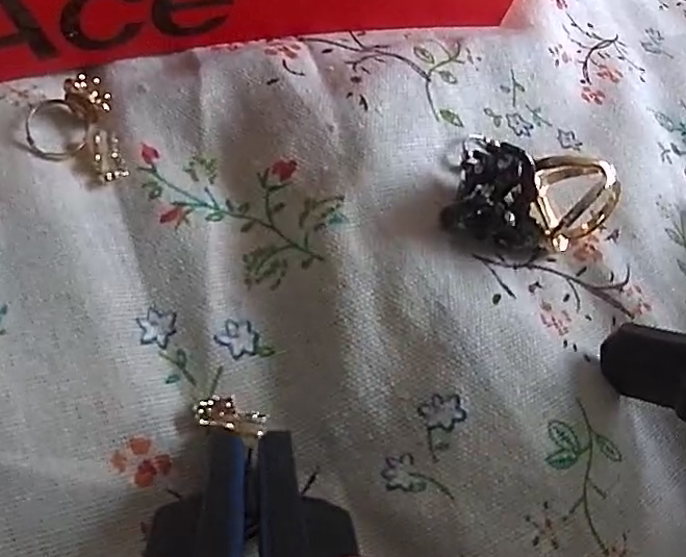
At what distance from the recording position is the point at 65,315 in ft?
0.39

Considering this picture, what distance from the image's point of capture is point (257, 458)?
11.0 centimetres

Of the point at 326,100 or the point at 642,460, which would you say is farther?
the point at 326,100

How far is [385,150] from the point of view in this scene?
6.06 inches

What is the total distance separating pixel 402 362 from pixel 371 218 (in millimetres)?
34

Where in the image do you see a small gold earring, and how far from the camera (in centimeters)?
(229, 414), 12.2 centimeters

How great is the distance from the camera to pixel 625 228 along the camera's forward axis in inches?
6.79

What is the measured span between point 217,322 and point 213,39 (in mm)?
81

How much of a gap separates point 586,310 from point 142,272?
106mm

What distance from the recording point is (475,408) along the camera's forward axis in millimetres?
127

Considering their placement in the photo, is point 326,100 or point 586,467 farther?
point 326,100

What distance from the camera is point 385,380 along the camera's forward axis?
0.13 m

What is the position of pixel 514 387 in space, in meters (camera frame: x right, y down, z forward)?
(0.037, 0.023, 0.132)

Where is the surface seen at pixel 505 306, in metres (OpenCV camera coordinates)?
(0.037, 0.006, 0.143)

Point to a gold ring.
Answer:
[531, 198]

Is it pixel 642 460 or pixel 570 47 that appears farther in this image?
pixel 570 47

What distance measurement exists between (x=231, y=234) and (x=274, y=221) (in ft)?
0.03

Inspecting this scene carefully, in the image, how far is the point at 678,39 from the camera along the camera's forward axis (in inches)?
9.80

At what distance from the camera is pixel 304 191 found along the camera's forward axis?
5.76 inches
